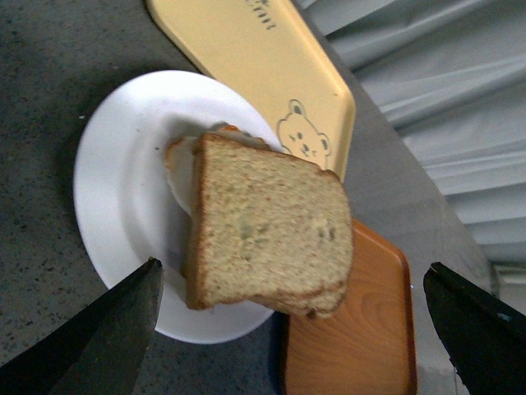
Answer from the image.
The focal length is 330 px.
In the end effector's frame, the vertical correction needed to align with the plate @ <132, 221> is 0.05 m down.
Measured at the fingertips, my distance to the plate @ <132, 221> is 0.15 m.
